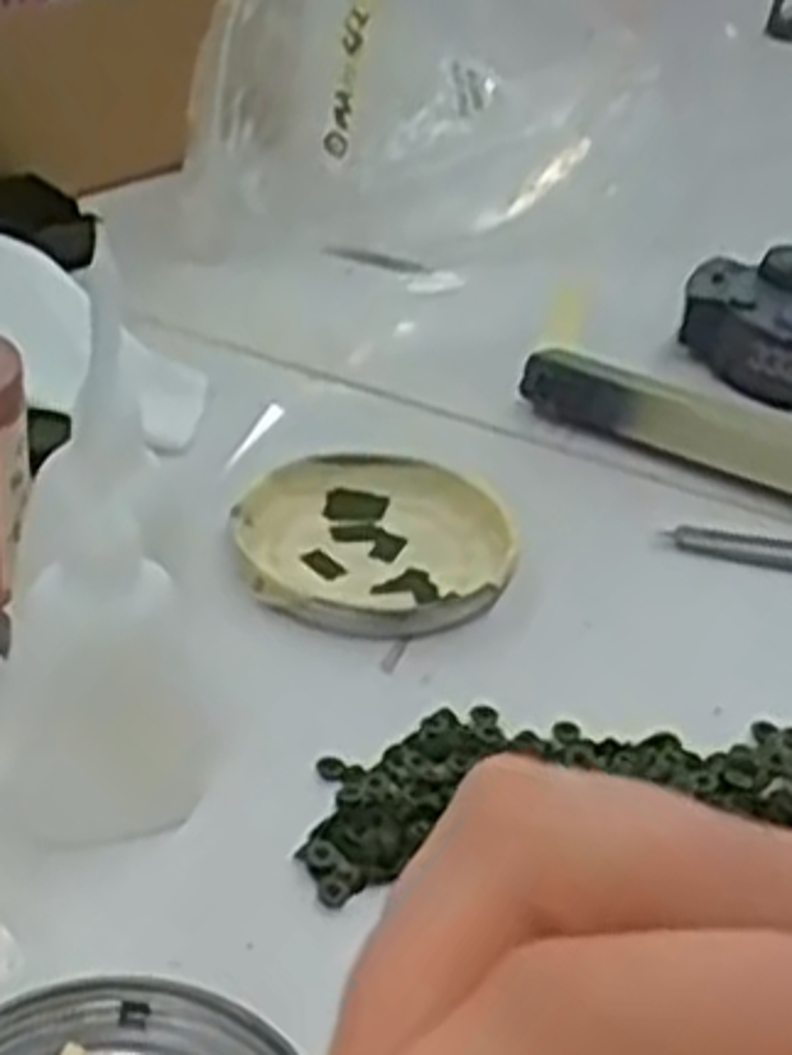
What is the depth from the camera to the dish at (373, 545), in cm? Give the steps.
Opposite edges: (231, 538), (516, 553)
Physical span parallel to the image plane ~ 8.2 cm
Span in the image = sqrt((516 - 231)**2 + (553 - 538)**2) = 285 px
Focal length ~ 1610 px
Depth = focal length * physical span / span in the image = 1610 * 8.2 / 285 = 46.3 cm
